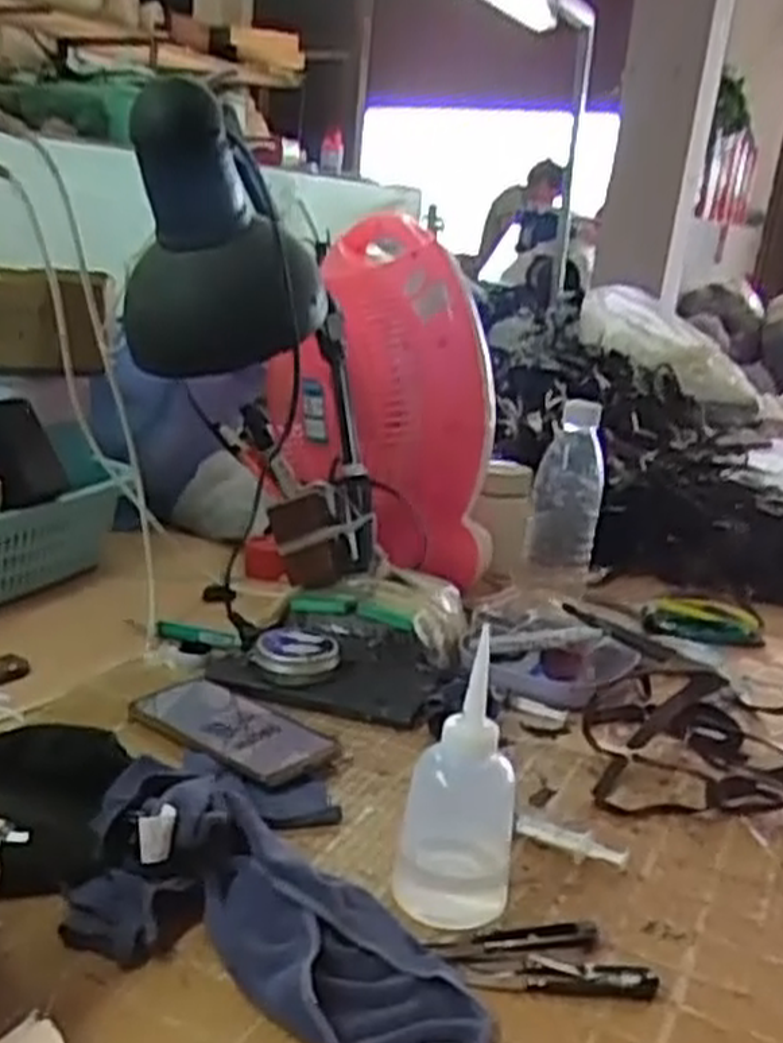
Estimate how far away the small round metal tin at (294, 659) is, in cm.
86.3
